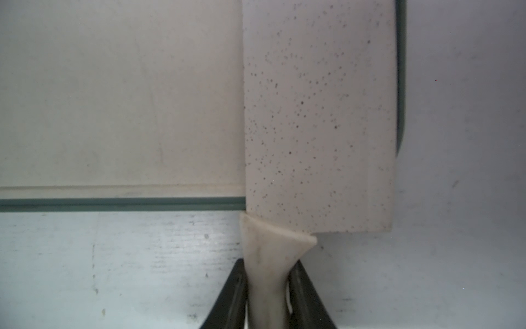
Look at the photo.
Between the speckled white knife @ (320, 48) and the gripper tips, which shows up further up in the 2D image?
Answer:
the speckled white knife @ (320, 48)
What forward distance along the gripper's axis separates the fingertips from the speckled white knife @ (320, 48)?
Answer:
3.7 cm
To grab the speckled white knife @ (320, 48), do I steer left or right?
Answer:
right
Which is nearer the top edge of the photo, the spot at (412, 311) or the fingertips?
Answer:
the fingertips
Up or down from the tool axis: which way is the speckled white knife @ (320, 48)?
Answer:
up
